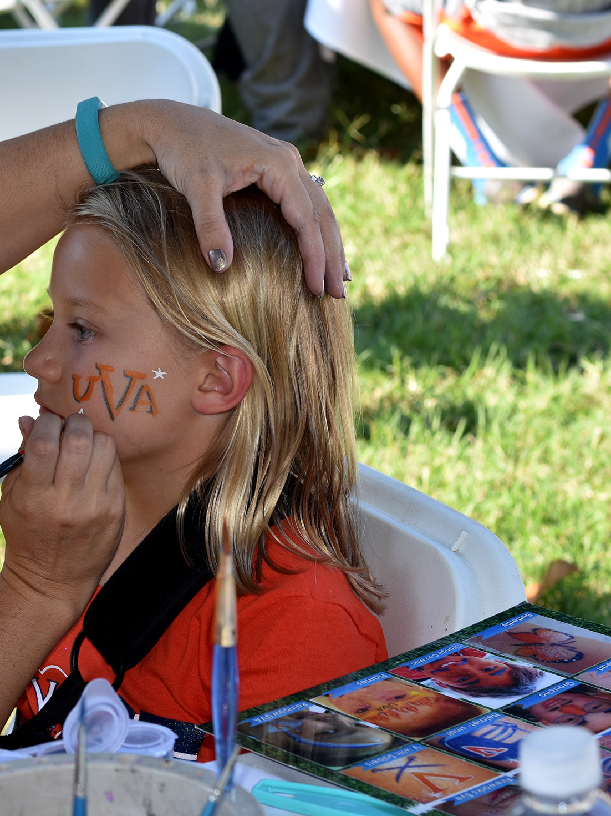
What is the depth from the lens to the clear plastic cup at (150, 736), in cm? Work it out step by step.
Opposite edges: (125, 736), (175, 741)
Physical size parallel to the image plane ≈ 2.9 cm
Size in pixels = √((175 − 125)² + (741 − 736)²) = 50 px
Focal length ≈ 3190 px
Distance = focal length × physical size / size in pixels = 3190 × 2.9 / 50 = 185.0 cm
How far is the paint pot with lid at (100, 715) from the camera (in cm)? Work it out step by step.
Opposite edges: (97, 678), (97, 753)
Physical size parallel to the image plane ≈ 4.2 cm
Size in pixels = 753 − 678 = 75 px
Distance = focal length × physical size / size in pixels = 3190 × 4.2 / 75 = 178.6 cm
